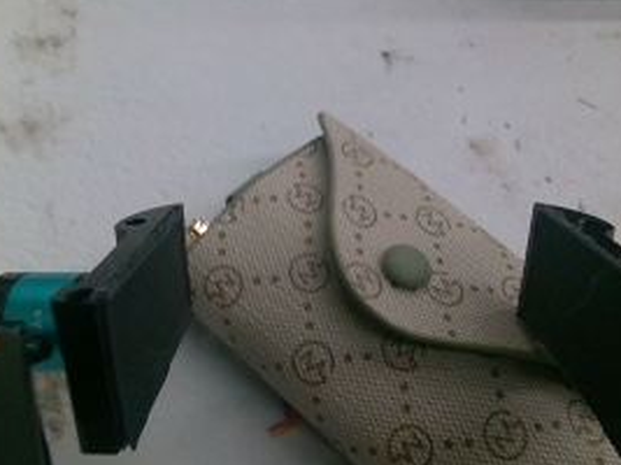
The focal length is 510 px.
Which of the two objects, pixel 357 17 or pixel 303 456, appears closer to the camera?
pixel 303 456

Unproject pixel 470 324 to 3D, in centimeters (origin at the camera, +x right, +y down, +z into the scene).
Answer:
(3.2, 1.9, 10.2)

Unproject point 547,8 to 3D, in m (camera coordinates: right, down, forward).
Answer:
(0.113, -0.107, 0.239)

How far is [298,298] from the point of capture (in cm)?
10.4

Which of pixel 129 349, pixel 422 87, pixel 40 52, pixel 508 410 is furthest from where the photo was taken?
pixel 422 87

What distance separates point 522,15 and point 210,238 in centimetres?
19.8

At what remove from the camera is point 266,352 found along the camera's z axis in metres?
0.104

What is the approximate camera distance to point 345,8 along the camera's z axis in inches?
8.20

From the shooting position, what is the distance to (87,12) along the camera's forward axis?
0.585ft

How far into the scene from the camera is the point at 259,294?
0.105m

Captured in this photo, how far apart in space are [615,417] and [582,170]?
132 mm

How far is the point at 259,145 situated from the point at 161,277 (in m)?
0.083

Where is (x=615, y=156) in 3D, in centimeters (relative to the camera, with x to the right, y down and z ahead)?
(11.5, -2.8, 18.8)

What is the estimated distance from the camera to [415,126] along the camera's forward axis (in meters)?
0.176

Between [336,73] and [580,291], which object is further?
[336,73]

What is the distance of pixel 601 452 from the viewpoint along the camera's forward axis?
85mm

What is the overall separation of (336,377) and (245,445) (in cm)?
2.8

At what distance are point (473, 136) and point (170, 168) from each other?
0.344 feet

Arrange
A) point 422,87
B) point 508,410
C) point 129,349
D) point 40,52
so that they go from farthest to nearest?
1. point 422,87
2. point 40,52
3. point 508,410
4. point 129,349

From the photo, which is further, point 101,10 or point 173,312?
point 101,10

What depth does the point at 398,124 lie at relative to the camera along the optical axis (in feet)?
0.575

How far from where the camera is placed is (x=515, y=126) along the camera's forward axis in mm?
187

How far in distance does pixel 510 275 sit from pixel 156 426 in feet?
0.277
